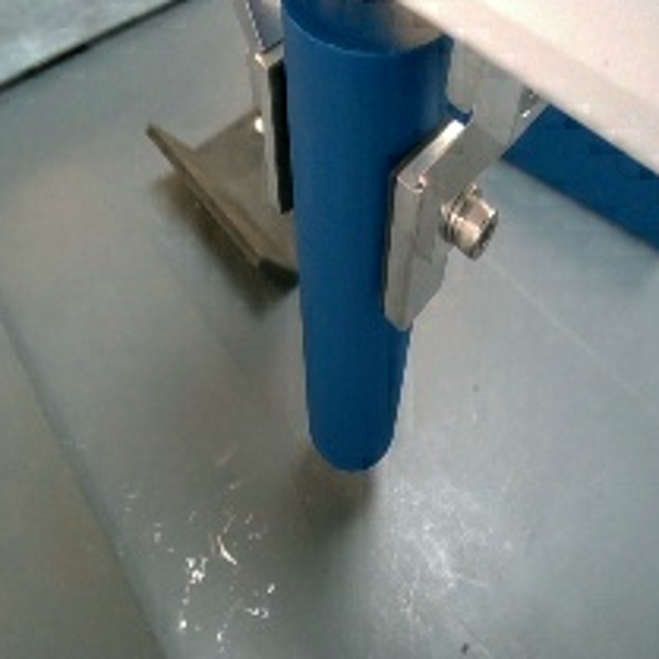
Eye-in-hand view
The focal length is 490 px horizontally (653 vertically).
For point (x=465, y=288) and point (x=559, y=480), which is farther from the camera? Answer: Point (x=465, y=288)
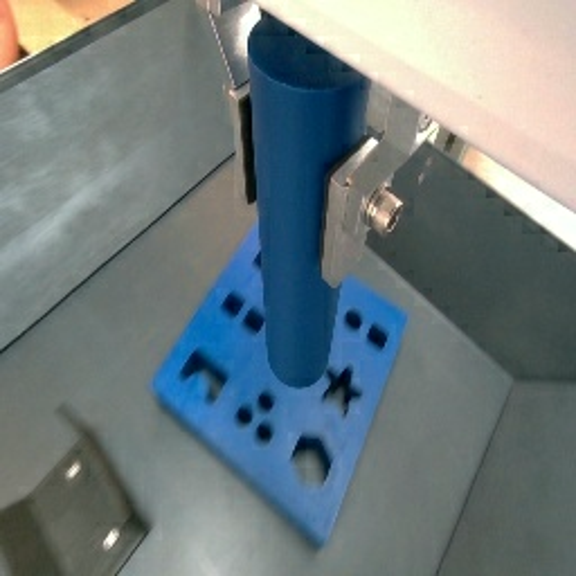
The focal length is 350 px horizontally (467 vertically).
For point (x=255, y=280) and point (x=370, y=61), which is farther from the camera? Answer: Point (x=255, y=280)
